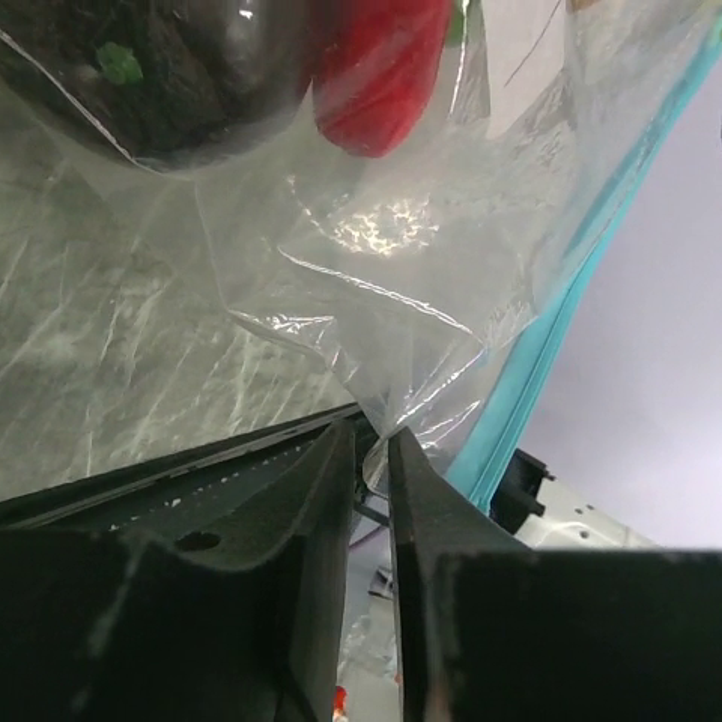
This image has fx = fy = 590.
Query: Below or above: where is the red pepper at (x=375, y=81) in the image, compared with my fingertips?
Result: above
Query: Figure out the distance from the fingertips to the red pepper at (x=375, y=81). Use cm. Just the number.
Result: 8.2
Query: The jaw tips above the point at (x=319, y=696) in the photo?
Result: yes
